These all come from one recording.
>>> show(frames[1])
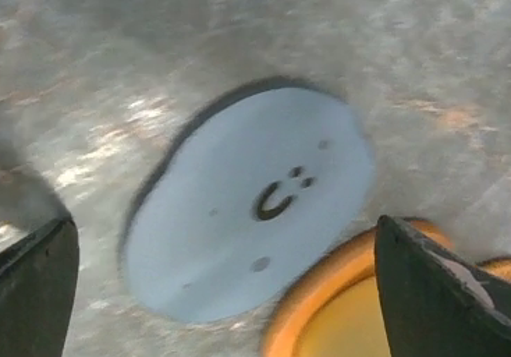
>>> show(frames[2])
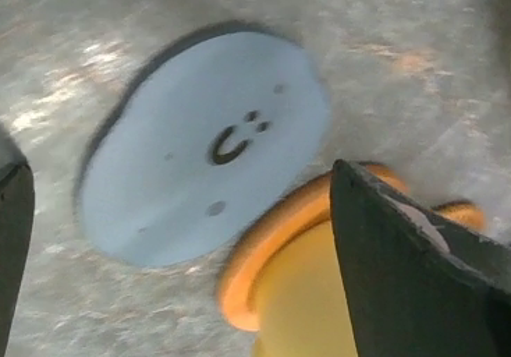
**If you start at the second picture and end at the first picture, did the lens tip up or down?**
Up

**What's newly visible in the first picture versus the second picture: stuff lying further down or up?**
Up

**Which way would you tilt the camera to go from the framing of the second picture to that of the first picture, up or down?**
Up

